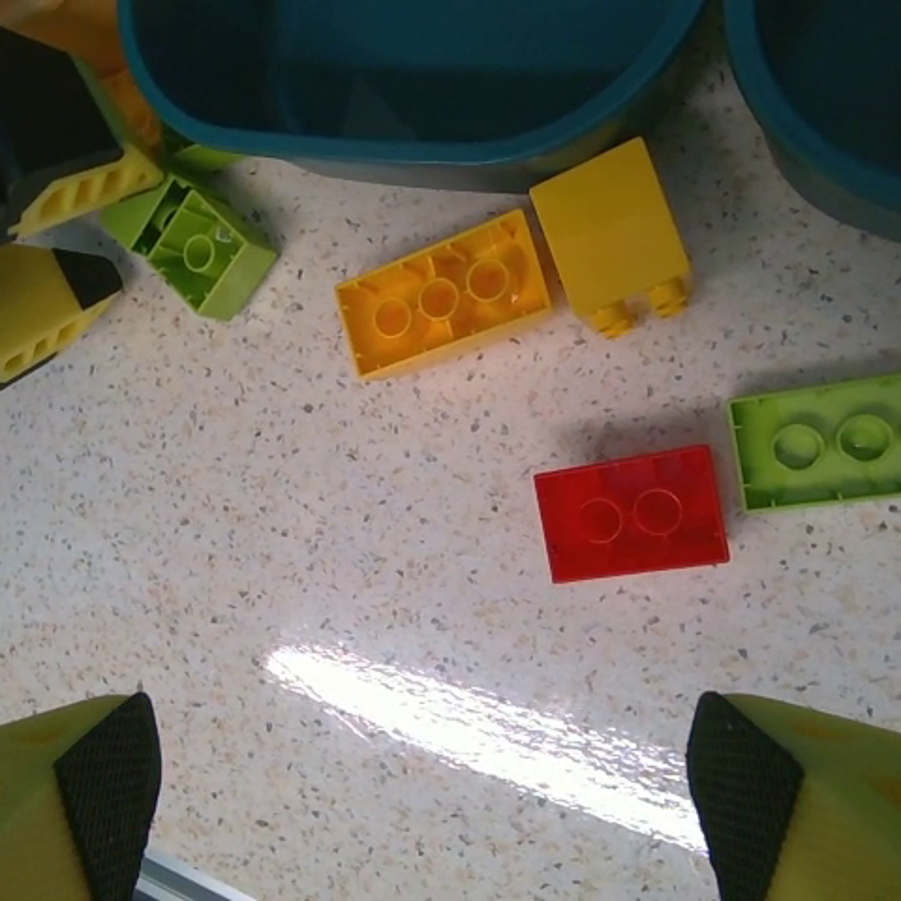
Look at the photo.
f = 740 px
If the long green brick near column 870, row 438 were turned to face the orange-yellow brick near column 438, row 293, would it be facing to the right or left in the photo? Left.
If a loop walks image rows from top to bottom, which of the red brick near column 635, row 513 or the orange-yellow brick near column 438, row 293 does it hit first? The orange-yellow brick.
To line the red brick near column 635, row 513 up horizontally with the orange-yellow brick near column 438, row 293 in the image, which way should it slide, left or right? Left.
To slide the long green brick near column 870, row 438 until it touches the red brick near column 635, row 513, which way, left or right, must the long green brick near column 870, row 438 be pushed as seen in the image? Left.
